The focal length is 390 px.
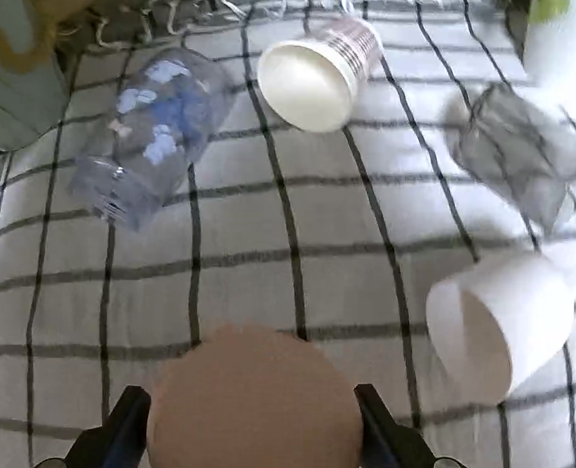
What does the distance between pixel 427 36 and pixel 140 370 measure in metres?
0.396

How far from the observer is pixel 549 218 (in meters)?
0.238

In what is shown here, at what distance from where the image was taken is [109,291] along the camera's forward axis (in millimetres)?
228

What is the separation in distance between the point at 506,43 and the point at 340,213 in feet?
1.028

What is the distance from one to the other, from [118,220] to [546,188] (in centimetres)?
29.7

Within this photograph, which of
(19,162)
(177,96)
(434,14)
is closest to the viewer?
(177,96)

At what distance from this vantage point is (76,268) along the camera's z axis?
0.781 ft

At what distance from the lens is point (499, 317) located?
5.71 inches

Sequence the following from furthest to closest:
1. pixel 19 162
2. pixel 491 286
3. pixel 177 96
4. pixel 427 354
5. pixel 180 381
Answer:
1. pixel 19 162
2. pixel 177 96
3. pixel 427 354
4. pixel 491 286
5. pixel 180 381

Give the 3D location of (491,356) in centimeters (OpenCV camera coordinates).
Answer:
(9.5, 5.2, 15.4)

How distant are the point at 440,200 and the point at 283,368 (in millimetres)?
199

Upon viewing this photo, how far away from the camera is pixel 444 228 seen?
24.2 centimetres

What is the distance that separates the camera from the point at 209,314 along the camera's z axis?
0.720 ft

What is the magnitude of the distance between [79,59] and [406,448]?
17.68 inches

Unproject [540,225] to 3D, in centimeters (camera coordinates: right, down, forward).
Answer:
(18.6, -1.4, 24.1)

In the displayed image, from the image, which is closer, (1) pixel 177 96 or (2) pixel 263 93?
(1) pixel 177 96

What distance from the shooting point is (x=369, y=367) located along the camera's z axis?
0.202 metres

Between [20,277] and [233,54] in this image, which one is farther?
[233,54]

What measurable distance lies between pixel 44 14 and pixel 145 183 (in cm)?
19.3

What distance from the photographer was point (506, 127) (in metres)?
0.221

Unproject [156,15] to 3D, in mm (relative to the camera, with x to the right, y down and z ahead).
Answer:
(-131, -240, 350)

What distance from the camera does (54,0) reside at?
0.304 metres

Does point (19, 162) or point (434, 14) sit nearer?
point (19, 162)
